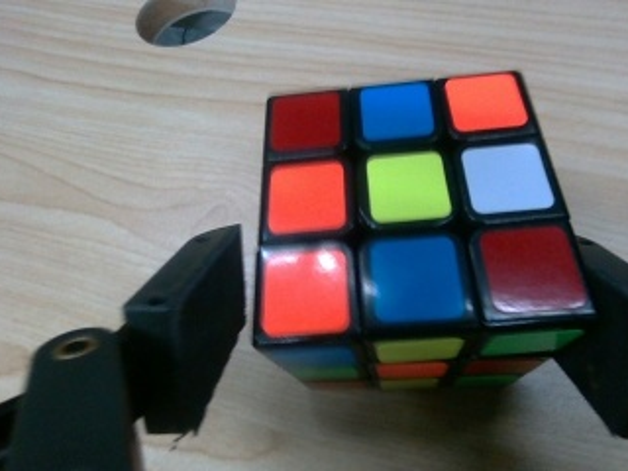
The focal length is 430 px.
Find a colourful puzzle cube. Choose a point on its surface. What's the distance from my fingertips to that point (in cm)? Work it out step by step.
Where the fingertips would meet: pixel (376, 260), depth ≈ 11.2 cm
Colourful puzzle cube: pixel (422, 293), depth ≈ 6.2 cm
Ahead = object depth − fingertip depth = 6.2 − 11.2 = -5.0 cm
Right of the fingertips ≈ 0.3 cm
Down from the fingertips ≈ 0.2 cm
Distance = √(ahead² + right² + down²) = √((-5.0)² + 0.3² + 0.2²) = 5.0 cm
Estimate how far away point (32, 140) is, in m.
0.18
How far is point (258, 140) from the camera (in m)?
0.16
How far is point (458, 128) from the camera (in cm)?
7.4
